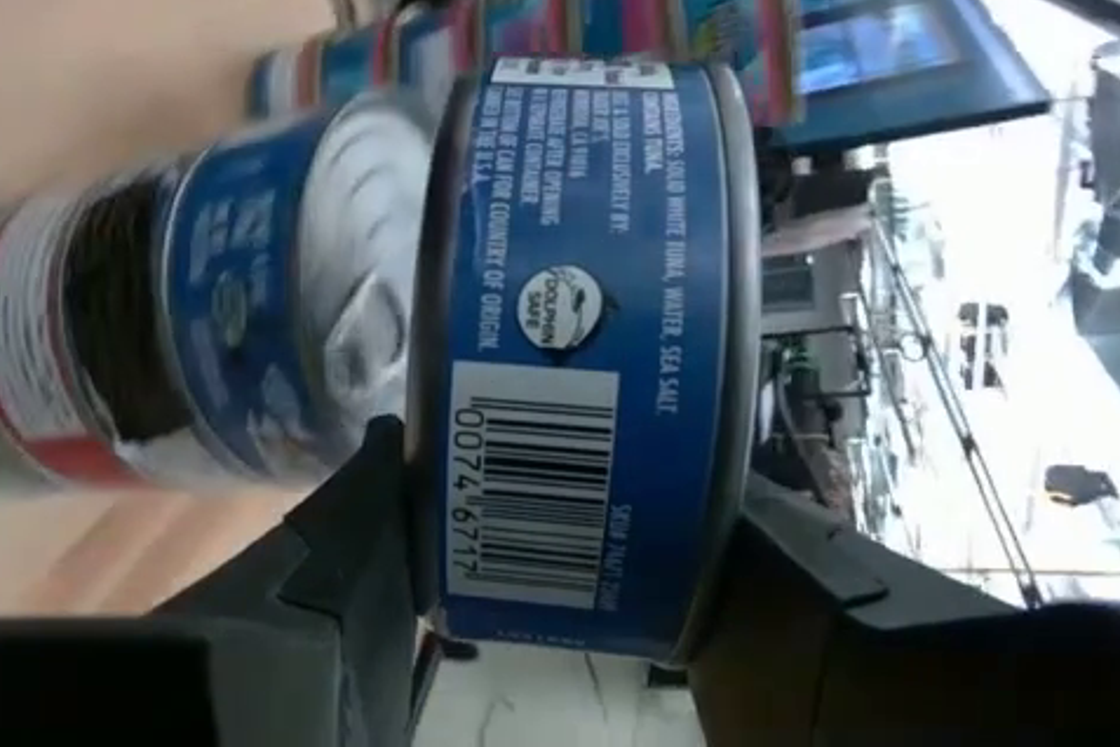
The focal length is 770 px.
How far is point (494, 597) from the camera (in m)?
0.09
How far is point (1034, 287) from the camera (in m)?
3.70
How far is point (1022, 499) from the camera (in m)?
3.76
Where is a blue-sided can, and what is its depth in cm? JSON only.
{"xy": [585, 327], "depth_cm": 7.6}
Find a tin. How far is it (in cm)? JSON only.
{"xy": [289, 217], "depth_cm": 13.3}
